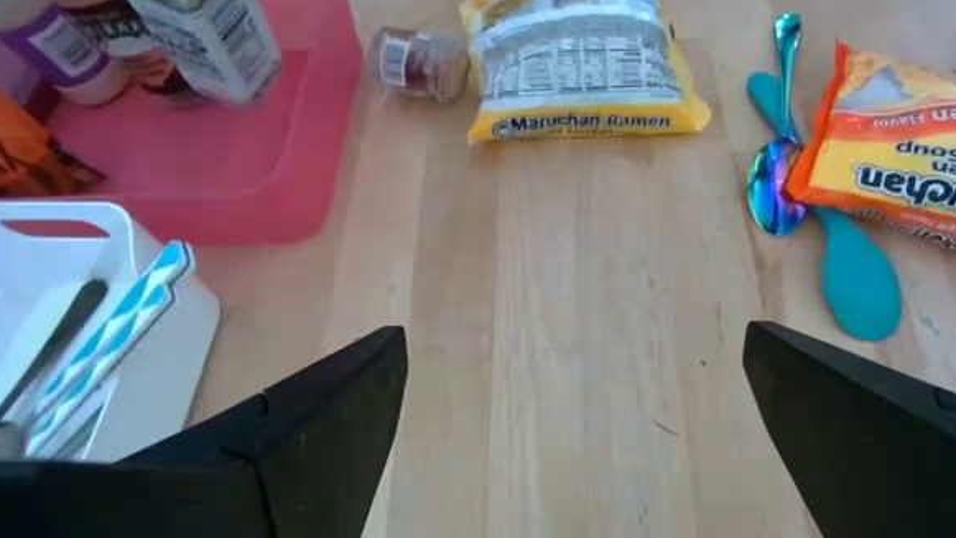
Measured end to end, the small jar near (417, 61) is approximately 57 millimetres.
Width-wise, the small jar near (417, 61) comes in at 39 millimetres.
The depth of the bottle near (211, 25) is 254 millimetres.
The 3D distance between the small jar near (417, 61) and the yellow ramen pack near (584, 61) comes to 106 millimetres.
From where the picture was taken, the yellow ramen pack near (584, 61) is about 310 millimetres away.
